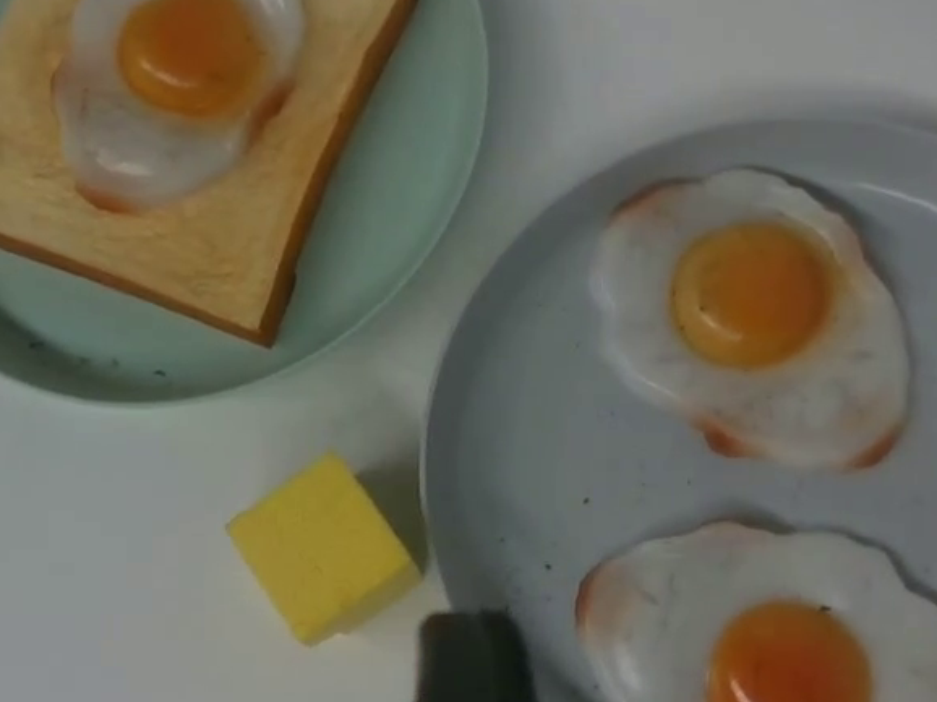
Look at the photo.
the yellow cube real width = 3.4 cm
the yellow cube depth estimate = 36.4 cm
